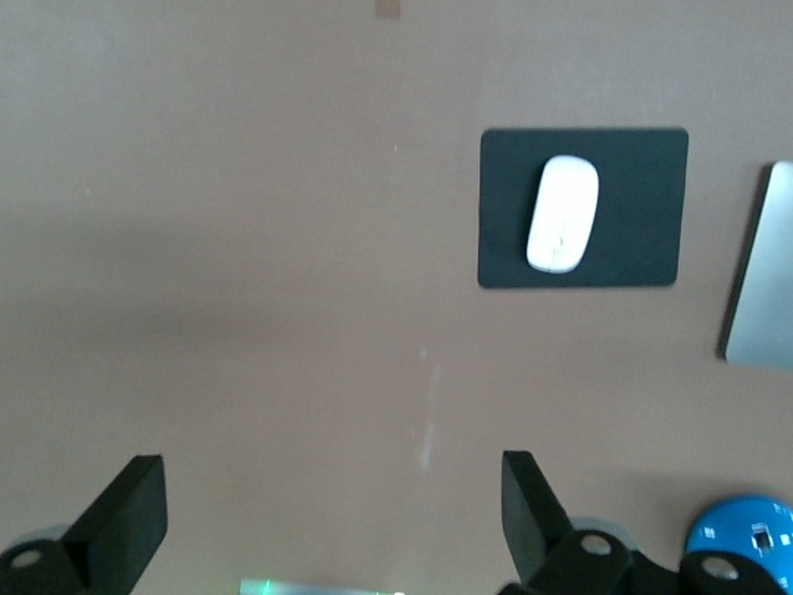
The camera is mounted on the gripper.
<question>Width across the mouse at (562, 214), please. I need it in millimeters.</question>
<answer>Just about 60mm.</answer>
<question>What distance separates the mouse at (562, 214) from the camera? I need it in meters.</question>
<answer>Roughly 0.555m from the viewpoint.</answer>
